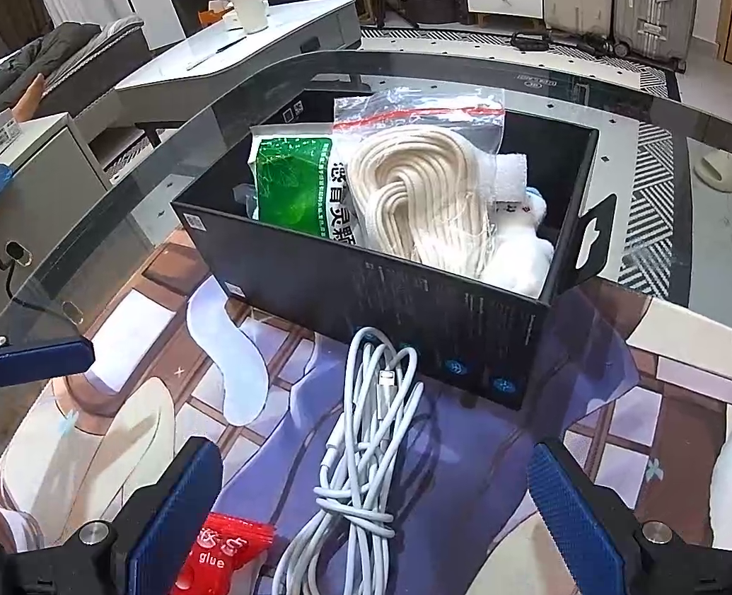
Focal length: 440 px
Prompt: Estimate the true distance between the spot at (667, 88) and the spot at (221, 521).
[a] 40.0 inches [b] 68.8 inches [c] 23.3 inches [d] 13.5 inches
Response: [b] 68.8 inches

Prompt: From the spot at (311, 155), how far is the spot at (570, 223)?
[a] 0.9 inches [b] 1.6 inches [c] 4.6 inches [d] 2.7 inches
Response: [c] 4.6 inches

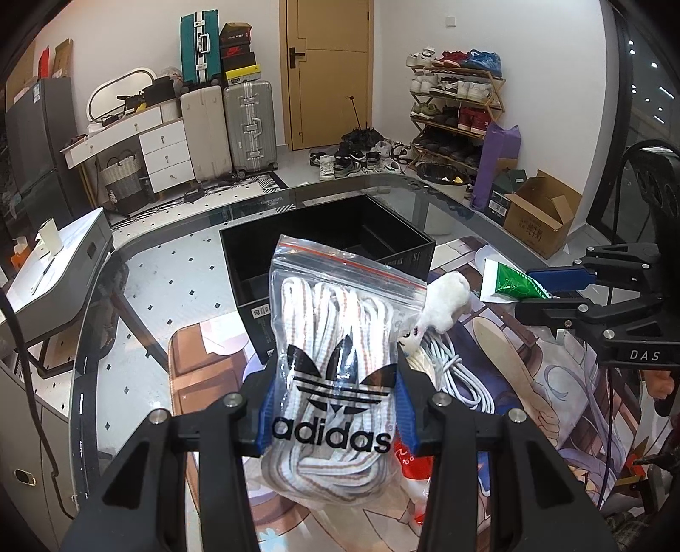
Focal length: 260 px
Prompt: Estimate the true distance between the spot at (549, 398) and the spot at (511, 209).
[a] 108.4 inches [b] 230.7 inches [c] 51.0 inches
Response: [c] 51.0 inches

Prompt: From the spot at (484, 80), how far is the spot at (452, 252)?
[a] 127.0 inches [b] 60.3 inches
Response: [b] 60.3 inches

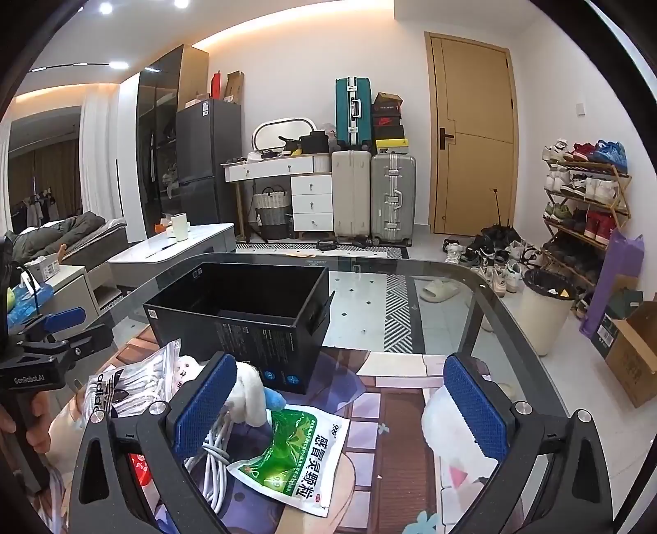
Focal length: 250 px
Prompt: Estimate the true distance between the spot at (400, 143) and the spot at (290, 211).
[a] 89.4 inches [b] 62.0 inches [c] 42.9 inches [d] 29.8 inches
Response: [c] 42.9 inches

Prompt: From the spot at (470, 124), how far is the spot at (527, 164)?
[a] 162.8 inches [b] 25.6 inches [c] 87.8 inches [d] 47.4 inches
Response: [b] 25.6 inches

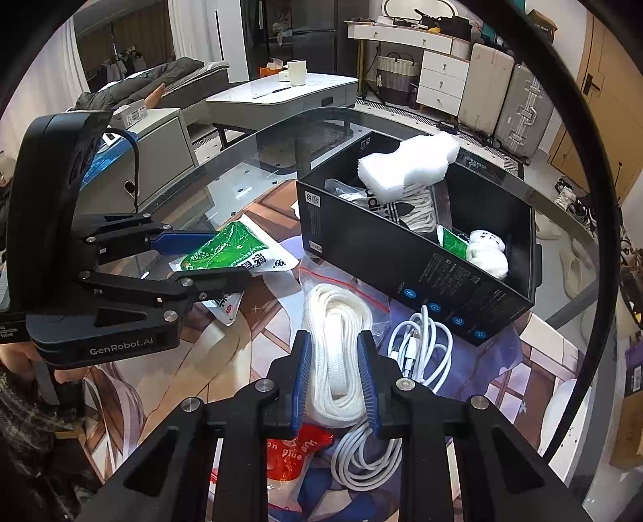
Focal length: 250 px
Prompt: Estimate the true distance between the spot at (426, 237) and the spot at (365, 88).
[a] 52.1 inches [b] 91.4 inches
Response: [b] 91.4 inches

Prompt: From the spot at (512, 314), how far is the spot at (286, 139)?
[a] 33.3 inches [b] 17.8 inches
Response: [b] 17.8 inches

